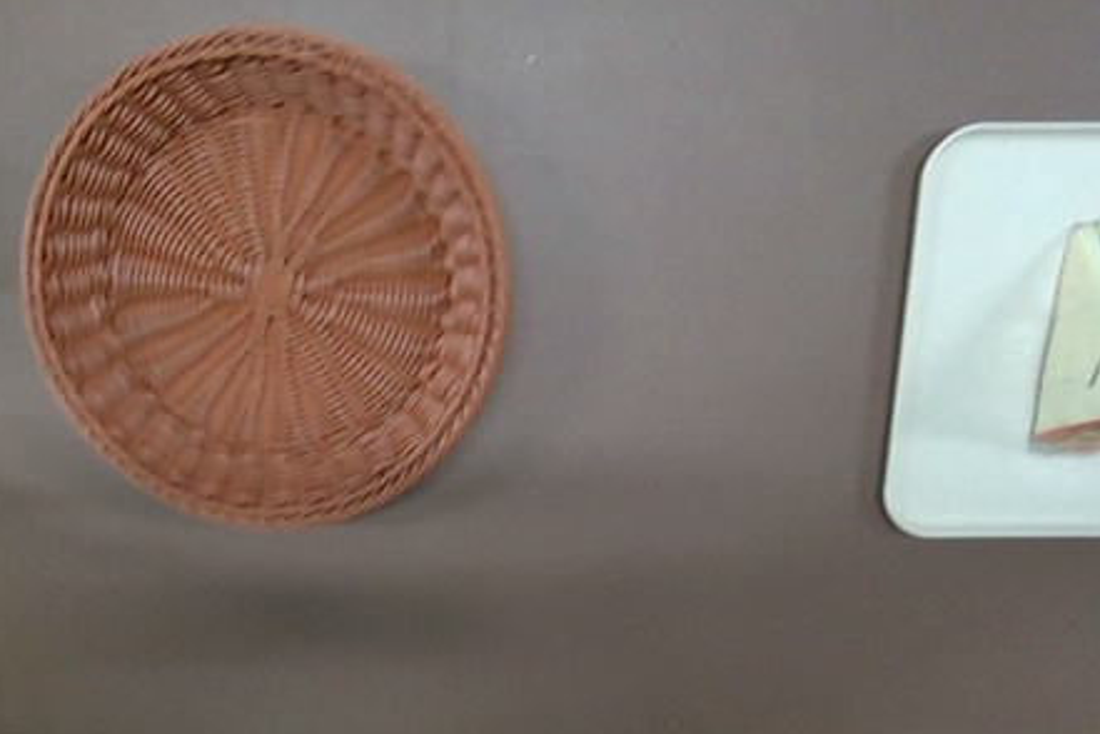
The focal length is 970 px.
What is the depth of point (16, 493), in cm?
67.0
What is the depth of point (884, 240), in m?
0.61
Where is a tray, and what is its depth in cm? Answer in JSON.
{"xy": [986, 325], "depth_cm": 62.4}
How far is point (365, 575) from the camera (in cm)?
68.0
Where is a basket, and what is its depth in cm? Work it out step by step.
Pixel: (268, 278)
Opposite edges: (265, 28), (265, 525)
Apparent size = 525 - 28 = 497 px
Real size ≈ 29.1 cm
Distance from the camera = focal length * real size / apparent size = 970 * 29.1 / 497 = 56.8 cm
